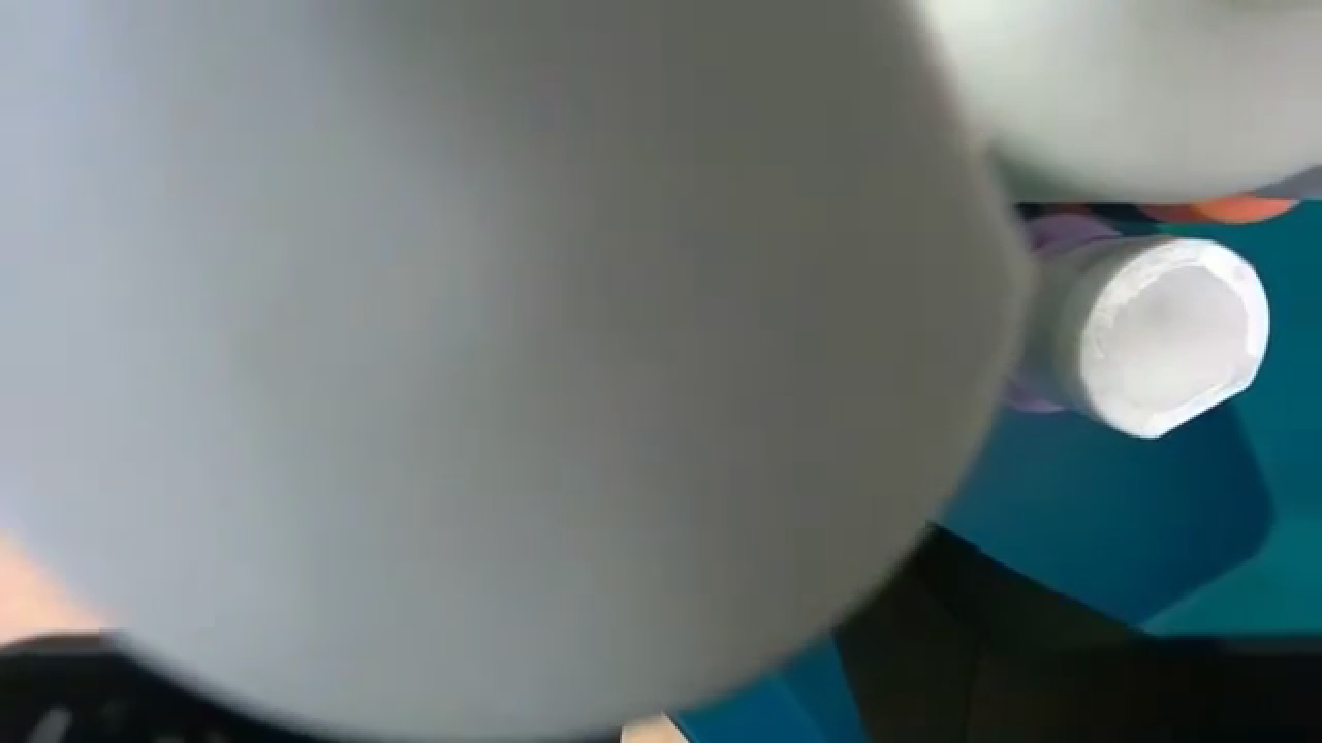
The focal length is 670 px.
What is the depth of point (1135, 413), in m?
0.089
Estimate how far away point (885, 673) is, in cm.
7.8
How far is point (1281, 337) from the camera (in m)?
0.191
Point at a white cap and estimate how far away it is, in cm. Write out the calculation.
Location: (1149, 339)
Edges: (1123, 434), (1167, 235)
Span in the image = sqrt((1167 - 1123)^2 + (434 - 235)^2) = 204 px
True span: about 2.7 cm
Distance = focal length * true span / span in the image = 670 * 2.7 / 204 = 8.9 cm
